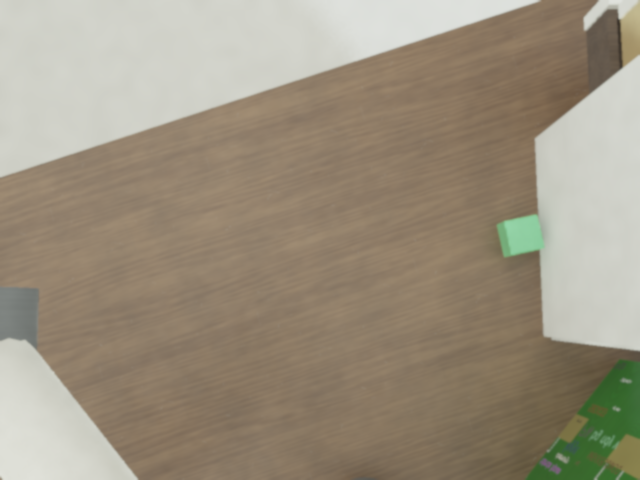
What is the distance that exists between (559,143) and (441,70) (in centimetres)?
16.0

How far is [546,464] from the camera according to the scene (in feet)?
2.654

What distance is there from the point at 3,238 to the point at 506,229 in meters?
0.511

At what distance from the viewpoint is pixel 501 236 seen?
844mm

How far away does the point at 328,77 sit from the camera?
868 mm

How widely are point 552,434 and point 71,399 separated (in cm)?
54.2

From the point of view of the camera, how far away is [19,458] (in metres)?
0.425

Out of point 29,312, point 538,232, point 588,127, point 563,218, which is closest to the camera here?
point 29,312

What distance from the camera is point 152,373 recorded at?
84.1 centimetres

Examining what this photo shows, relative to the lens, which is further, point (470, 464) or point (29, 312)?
point (470, 464)

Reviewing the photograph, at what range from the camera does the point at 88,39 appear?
6.040 feet

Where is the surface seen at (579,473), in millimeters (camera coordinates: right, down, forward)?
(227, 204, 726)

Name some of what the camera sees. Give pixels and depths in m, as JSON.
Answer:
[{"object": "block", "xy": [520, 235], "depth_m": 0.820}]

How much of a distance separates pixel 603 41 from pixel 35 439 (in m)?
0.566

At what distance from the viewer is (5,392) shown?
0.445m

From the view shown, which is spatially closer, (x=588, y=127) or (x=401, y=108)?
(x=588, y=127)

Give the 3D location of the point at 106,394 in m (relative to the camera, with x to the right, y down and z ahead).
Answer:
(-0.216, 0.156, 0.840)

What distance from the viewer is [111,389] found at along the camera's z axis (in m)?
0.840
